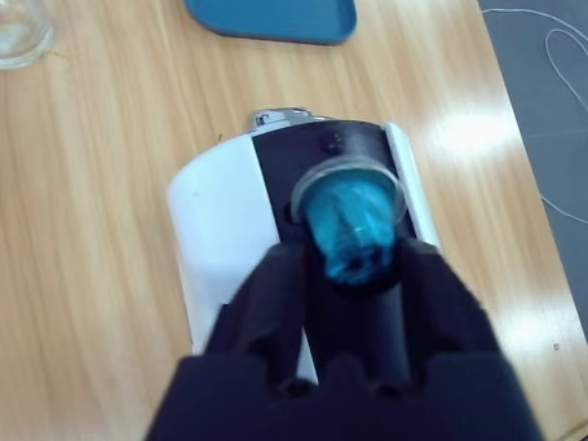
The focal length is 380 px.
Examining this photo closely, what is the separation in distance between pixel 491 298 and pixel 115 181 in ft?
1.223

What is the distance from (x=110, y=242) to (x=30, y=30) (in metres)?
0.180

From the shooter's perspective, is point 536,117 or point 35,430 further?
point 536,117

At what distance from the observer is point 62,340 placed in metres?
0.283

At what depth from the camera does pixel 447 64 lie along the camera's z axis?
455 mm

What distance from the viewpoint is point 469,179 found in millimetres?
420

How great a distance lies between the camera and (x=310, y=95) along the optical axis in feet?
1.289

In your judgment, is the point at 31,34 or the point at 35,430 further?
the point at 31,34

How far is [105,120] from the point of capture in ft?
1.098

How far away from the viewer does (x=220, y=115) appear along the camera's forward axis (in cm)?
36.2

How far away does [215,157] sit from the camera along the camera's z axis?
129 millimetres

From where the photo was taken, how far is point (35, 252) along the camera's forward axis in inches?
11.62

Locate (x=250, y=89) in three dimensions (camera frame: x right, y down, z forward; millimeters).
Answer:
(-39, -119, 377)

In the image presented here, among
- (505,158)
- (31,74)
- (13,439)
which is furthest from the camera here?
(505,158)

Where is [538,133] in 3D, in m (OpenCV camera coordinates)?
(1.026, -0.370, 1.553)

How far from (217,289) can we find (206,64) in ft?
0.962

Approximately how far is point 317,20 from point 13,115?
0.923ft

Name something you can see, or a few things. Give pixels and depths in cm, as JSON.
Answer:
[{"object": "blue capsule", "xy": [352, 228], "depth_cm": 10.0}]
